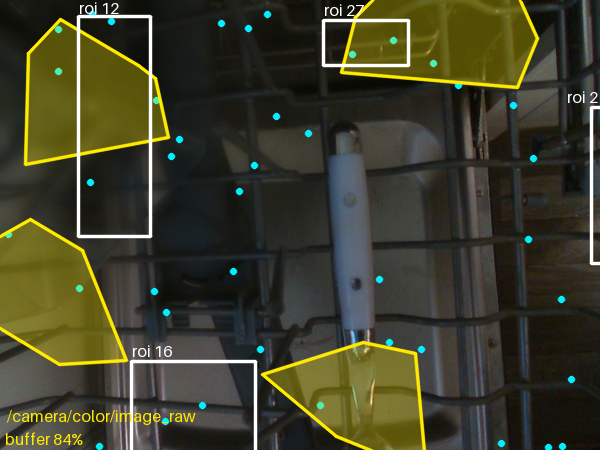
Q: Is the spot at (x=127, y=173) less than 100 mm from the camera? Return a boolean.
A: false
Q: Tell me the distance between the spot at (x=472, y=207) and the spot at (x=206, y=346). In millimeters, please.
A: 318 mm
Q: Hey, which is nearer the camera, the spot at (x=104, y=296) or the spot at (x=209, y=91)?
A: the spot at (x=209, y=91)
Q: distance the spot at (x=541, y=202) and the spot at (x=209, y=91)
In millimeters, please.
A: 147 mm
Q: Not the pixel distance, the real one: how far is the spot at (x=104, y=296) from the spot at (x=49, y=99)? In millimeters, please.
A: 478 mm
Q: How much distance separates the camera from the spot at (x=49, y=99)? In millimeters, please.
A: 146 mm
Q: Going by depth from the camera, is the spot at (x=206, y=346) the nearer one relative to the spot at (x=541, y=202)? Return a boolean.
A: false
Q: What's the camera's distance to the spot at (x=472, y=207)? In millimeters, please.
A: 594 mm
